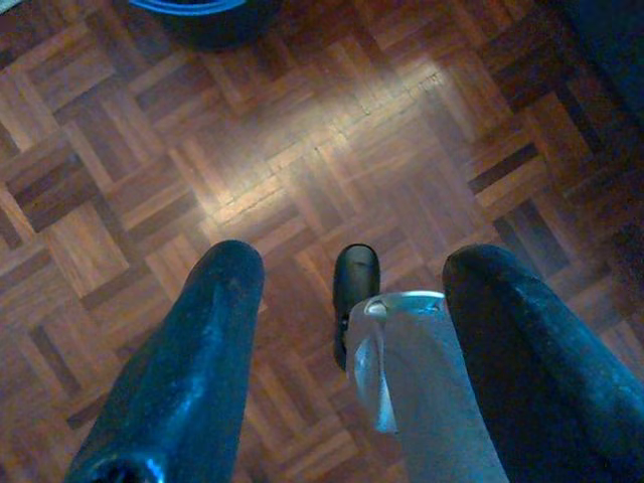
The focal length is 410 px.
Measured from the camera, the surface at <109, 236> is 66 cm away.
The depth of the surface at <329, 120> is 65 cm.
The surface at <585, 259> appears at a camera distance of 65 cm.
Measured point to point, the surface at <61, 251> and the surface at <45, 306> are 9 cm apart.
The distance from the camera to the surface at <61, 251> is 66 cm.
The surface at <580, 113> has a depth from the camera of 65 cm.
From where the picture was taken, the surface at <372, 50> is about 65 cm away.
